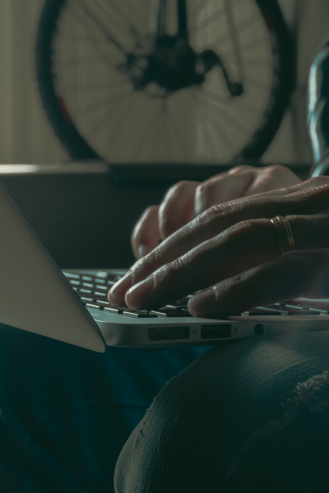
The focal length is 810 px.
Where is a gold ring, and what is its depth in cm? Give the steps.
Pixel: (283, 234)
Opposite edges: (278, 216), (289, 251)
Apparent span = sqrt((289 - 278)^2 + (251 - 216)^2) = 37 px
Physical span ≈ 2.0 cm
Depth = focal length * physical span / apparent span = 810 * 2.0 / 37 = 43.8 cm
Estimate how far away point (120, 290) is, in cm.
45.3
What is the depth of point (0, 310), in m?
0.374
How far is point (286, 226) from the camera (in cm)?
44.3
